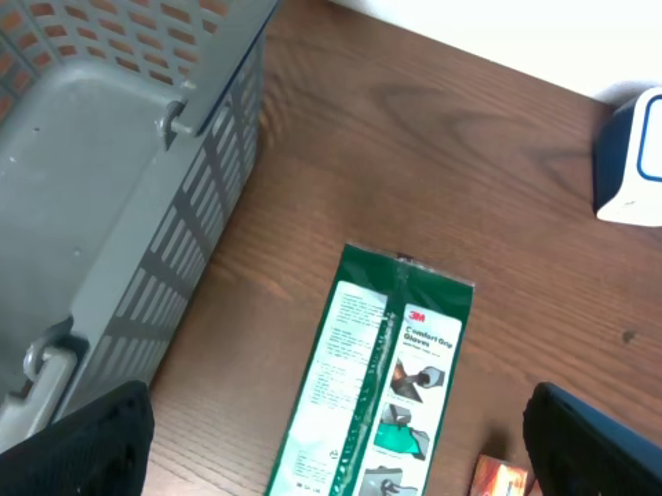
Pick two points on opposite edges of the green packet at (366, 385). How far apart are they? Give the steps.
Actual span ~ 13.5 cm
Opposite edges: (307, 367), (444, 410)
Span in pixels = sqrt((444 - 307)**2 + (410 - 367)**2) = 144 px
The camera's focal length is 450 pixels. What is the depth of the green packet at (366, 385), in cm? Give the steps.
Depth = focal length * actual span / span in pixels = 450 * 13.5 / 144 = 42.2 cm
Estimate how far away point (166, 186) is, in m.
0.186
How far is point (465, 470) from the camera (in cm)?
41.5
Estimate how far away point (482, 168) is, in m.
0.497
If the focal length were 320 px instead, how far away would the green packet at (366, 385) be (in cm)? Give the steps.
Depth = focal length * actual span / span in pixels = 320 * 13.5 / 144 = 30.0 cm
